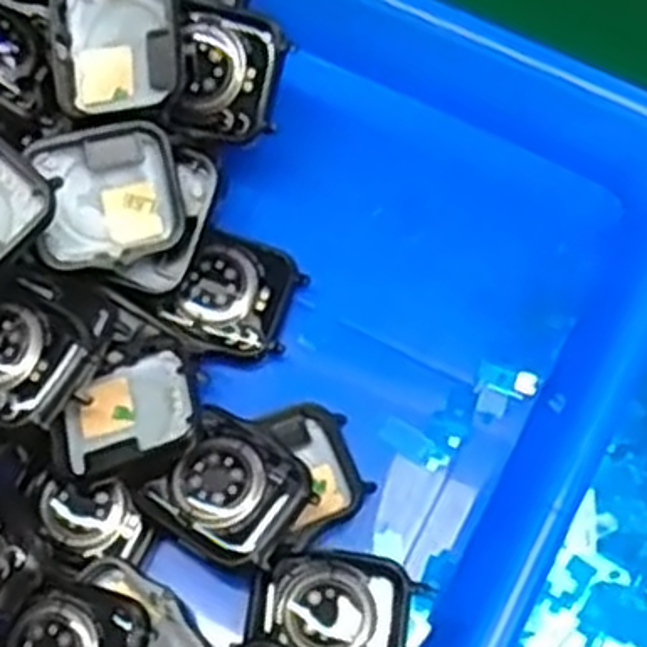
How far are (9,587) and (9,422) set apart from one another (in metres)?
0.043

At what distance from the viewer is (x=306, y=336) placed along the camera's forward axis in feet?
1.102

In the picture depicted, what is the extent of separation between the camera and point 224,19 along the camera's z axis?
1.068 feet

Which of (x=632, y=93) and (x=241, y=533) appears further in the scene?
(x=632, y=93)

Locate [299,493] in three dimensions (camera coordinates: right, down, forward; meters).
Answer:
(-0.006, 0.045, 0.300)

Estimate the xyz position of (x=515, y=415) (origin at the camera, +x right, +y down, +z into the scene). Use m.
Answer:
(0.055, 0.027, 0.331)

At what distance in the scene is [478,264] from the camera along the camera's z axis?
1.136ft

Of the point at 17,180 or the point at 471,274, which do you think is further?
the point at 471,274

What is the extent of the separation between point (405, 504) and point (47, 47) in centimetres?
16.4

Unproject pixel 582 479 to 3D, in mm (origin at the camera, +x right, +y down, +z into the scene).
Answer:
(68, 41, 301)

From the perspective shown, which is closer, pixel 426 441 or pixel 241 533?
pixel 241 533

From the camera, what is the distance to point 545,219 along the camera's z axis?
34.8cm

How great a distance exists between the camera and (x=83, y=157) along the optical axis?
12.68 inches

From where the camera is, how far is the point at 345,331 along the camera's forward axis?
1.109 feet

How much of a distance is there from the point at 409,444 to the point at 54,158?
5.05 inches

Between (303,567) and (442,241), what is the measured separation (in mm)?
109

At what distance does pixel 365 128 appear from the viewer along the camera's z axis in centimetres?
35.5

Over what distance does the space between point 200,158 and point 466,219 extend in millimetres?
82

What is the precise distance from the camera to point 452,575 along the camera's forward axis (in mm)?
312

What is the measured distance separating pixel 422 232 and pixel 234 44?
0.078 metres

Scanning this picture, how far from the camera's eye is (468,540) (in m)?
0.316
